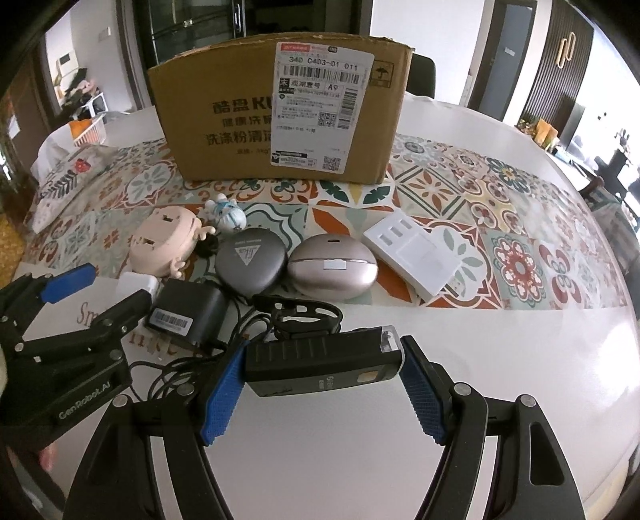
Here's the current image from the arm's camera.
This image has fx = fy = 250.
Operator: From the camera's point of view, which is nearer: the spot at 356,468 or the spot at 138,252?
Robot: spot at 356,468
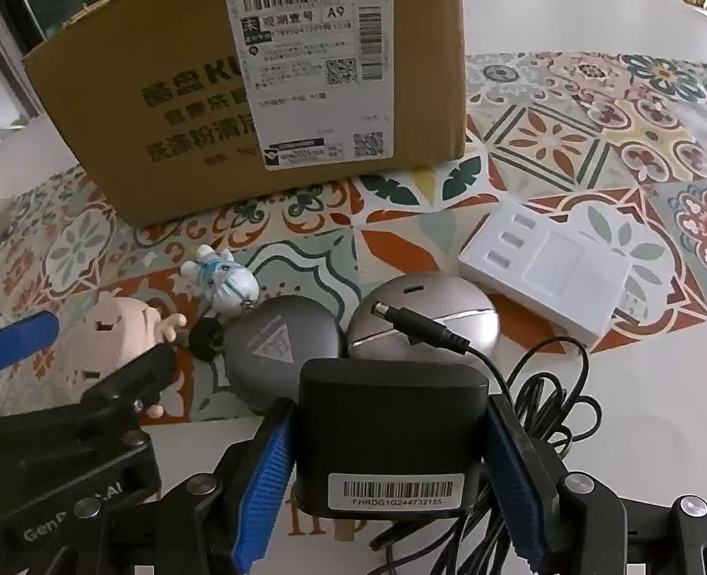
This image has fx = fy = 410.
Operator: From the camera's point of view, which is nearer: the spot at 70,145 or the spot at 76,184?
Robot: spot at 70,145
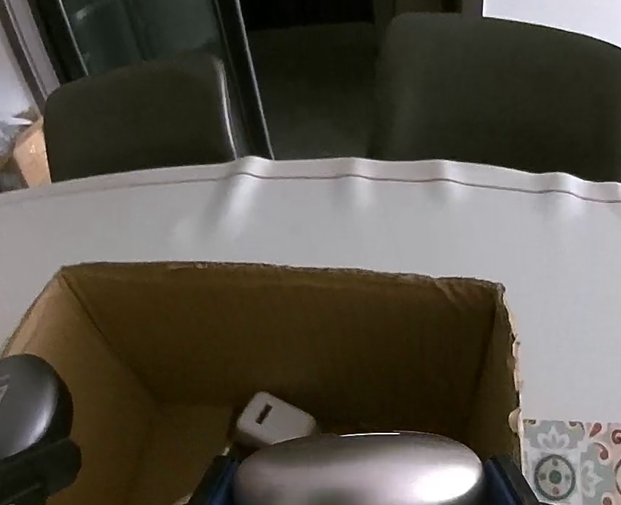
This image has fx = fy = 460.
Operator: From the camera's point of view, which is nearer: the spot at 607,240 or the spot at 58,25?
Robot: spot at 607,240
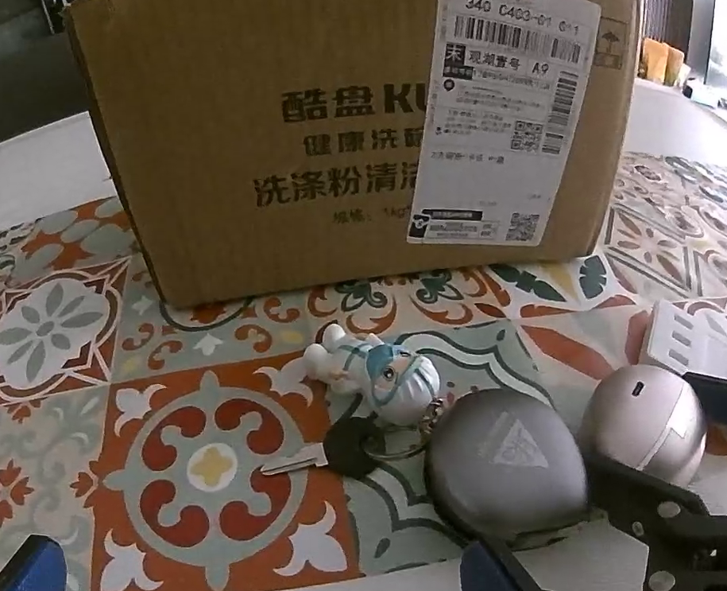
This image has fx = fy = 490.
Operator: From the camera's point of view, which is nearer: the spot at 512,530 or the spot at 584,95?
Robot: spot at 512,530
